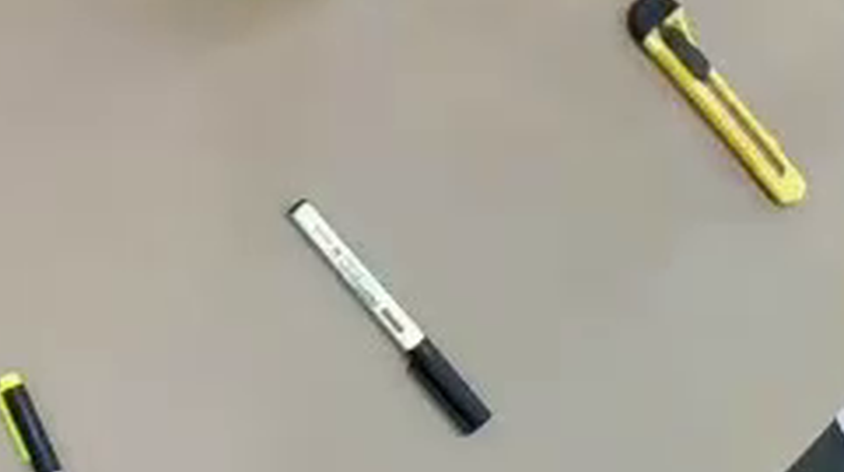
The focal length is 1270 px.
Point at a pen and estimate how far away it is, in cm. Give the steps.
Pixel: (425, 358)
Edge pixels: (291, 208), (479, 424)
Size in the image = √((479 − 291)² + (424 − 208)²) = 286 px
True size ≈ 13.6 cm
Depth = focal length × true size / size in the image = 1270 × 13.6 / 286 = 60.4 cm
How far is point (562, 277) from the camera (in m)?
0.64
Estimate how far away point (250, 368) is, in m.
0.57
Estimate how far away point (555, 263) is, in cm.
63.8
